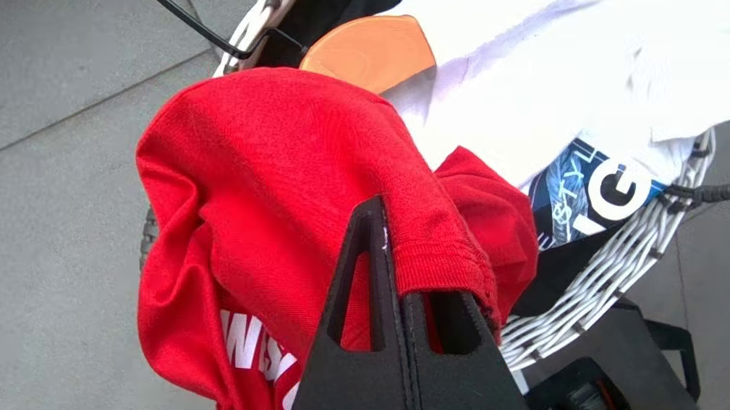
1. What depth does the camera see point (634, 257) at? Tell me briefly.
Depth: 38.8 cm.
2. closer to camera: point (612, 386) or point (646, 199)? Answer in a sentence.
That would be point (646, 199).
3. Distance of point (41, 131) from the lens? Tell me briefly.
Roughly 50.8 cm from the viewpoint.
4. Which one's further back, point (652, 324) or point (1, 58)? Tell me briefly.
Looks like point (652, 324).
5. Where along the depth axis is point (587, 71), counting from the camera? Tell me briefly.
Roughly 29.8 cm from the viewpoint.
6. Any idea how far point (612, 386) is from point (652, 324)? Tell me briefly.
About 12.4 cm, straight-line.
